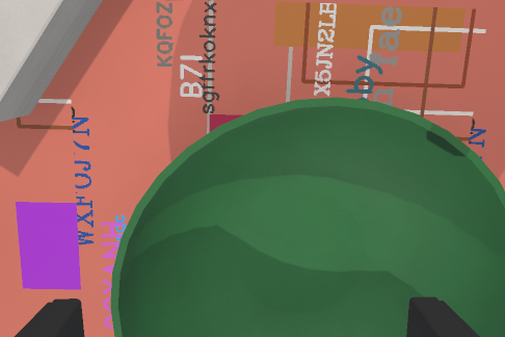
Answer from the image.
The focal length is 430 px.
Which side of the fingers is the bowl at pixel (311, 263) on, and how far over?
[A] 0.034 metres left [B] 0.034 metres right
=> B
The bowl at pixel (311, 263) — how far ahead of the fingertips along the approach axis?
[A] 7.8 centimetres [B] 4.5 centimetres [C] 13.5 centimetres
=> A
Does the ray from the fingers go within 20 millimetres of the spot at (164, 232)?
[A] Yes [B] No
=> B
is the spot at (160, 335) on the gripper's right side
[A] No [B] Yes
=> A
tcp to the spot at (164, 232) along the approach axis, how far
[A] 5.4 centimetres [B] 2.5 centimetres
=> A
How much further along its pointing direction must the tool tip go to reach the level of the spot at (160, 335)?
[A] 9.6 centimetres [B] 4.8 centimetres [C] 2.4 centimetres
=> B
